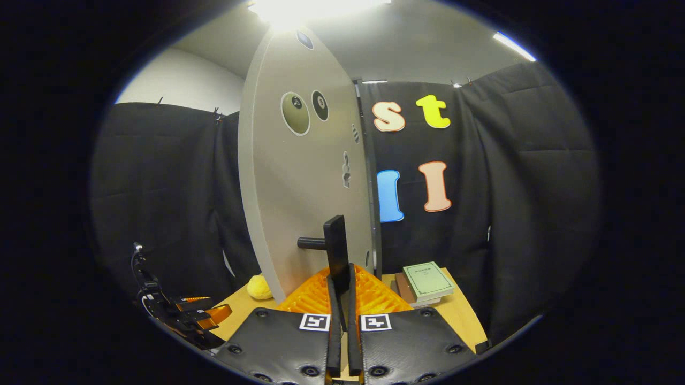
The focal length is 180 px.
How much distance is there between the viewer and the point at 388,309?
6.9 centimetres

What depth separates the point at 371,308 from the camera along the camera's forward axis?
71 millimetres

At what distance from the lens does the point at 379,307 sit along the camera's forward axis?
0.071 metres

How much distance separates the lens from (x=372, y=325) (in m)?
0.054

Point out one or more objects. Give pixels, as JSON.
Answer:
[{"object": "door handle", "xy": [336, 251]}, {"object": "worktop", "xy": [459, 315]}]

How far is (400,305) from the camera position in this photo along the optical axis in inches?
2.86

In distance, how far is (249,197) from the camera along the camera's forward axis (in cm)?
8.4

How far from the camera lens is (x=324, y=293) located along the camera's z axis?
86mm
